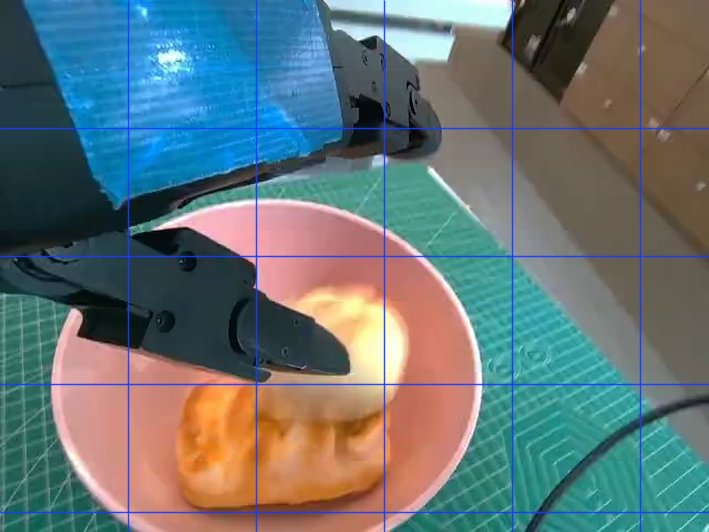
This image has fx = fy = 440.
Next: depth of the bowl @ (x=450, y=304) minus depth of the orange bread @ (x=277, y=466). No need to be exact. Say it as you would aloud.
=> two inches
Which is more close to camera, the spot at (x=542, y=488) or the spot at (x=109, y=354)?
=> the spot at (x=109, y=354)
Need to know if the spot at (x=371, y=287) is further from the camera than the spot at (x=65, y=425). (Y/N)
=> Y
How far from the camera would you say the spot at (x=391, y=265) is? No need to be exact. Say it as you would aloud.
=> eleven inches
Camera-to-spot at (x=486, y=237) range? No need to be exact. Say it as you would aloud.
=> eighteen inches
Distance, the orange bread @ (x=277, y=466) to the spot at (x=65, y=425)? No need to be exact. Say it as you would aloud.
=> three inches
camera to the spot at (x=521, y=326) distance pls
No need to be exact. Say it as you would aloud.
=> fifteen inches
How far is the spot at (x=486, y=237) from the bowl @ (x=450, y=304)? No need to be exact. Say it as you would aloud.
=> nine inches
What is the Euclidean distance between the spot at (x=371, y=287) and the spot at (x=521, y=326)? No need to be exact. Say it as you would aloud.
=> seven inches
